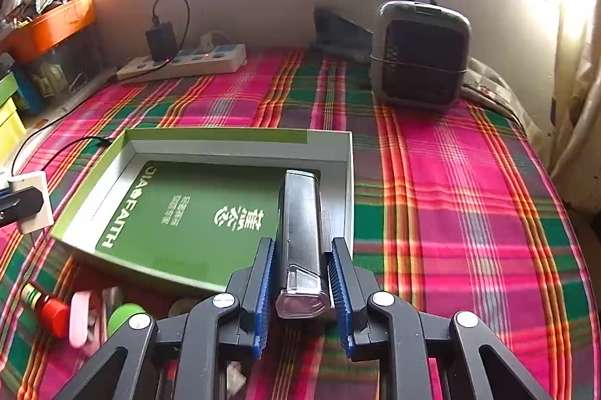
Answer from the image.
Ignore everything else; how wide is the black lighter? Measure in m. Digits only.
0.018

How far off is the tray from whoever took this picture? Measure in m. Digits only.
0.261

What's the distance between the black lighter at (301, 234) and the tray at (210, 144)? Measure in m. Digits only.
0.179

